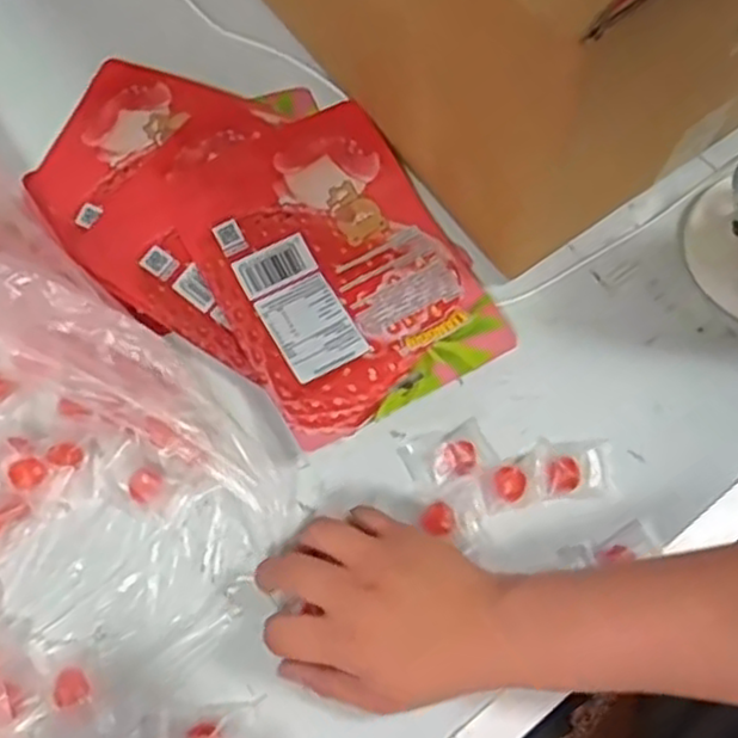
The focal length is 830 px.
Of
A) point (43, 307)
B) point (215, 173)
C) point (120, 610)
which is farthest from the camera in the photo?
point (215, 173)

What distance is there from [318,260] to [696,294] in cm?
25.5

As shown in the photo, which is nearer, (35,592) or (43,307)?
(43,307)

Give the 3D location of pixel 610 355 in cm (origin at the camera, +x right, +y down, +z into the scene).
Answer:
(15.8, -0.9, 54.6)

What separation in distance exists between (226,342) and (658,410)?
0.280 metres

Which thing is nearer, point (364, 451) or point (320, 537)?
point (320, 537)

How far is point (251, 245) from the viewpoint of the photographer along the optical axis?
550 mm

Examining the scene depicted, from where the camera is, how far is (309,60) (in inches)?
24.36

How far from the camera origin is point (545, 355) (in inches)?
21.23

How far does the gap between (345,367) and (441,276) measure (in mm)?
92

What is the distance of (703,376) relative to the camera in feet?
1.775

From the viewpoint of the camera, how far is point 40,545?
1.638 ft

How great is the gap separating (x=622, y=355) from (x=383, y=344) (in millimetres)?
158

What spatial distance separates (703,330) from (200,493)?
345 mm

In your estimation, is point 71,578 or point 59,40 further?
point 59,40

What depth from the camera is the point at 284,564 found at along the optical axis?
46.3cm

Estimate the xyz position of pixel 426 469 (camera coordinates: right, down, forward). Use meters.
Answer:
(0.036, 0.063, 0.517)

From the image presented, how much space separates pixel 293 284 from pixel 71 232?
0.156 m

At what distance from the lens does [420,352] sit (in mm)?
522

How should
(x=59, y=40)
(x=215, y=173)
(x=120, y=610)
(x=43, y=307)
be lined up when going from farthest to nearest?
(x=59, y=40) → (x=215, y=173) → (x=120, y=610) → (x=43, y=307)

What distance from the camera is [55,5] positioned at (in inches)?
25.07

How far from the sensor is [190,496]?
0.505 metres

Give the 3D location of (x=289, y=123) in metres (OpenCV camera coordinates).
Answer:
(-0.056, -0.173, 0.591)
